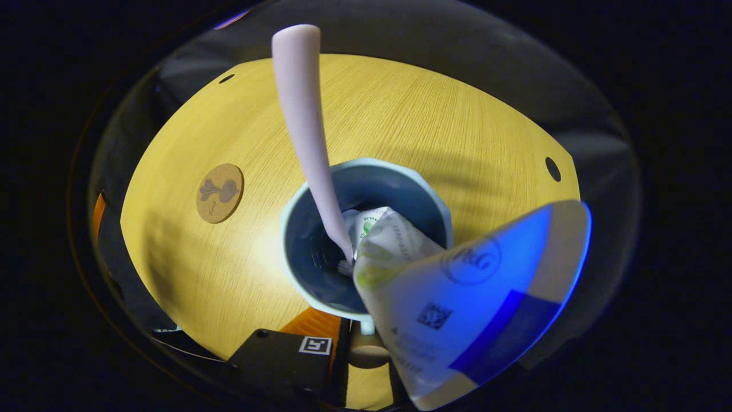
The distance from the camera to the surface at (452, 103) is 8.5 inches.
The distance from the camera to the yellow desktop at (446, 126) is 8.0 inches.
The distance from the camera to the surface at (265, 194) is 7.0 inches.
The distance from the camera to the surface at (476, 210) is 6.9 inches.
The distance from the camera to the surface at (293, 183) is 7.1 inches.
